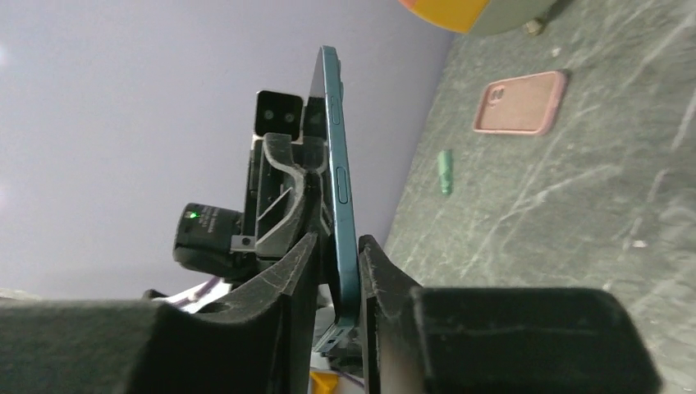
Query: Which object has the greater depth, the pink phone case at x=519, y=103 or point x=160, y=117?
Result: point x=160, y=117
Query: Which object has the greater depth, point x=246, y=245 or point x=50, y=284?
Result: point x=50, y=284
Query: Which object has the greater depth, point x=388, y=287 or point x=538, y=298?
Result: point x=388, y=287
Query: Which object has the greater depth, point x=87, y=47 or point x=625, y=51?
Result: point x=87, y=47
Query: I need the actual distance from the pink phone case at x=519, y=103 to point x=246, y=245, not the on-screen one. I need it in centimeters. Number only.
Result: 39.7
Query: For the log: distance between point x=538, y=298 and point x=160, y=117 (centimeters)? Number only.
Result: 79.1
